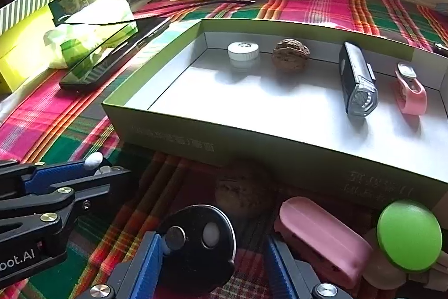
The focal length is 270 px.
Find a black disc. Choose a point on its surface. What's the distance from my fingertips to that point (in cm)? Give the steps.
Where the fingertips would meet: pixel (212, 244), depth ≈ 12.9 cm
Black disc: pixel (196, 253), depth ≈ 11.2 cm
Ahead = object depth − fingertip depth = 11.2 − 12.9 = -1.7 cm
Right of the fingertips ≈ -0.7 cm
Down from the fingertips ≈ -0.1 cm
Total distance = √(ahead² + right² + down²) = √((-1.7)² + (-0.7)² + (-0.1)²) = 1.8 cm
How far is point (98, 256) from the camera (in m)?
0.140
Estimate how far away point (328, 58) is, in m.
0.211
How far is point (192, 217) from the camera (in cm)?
11.8
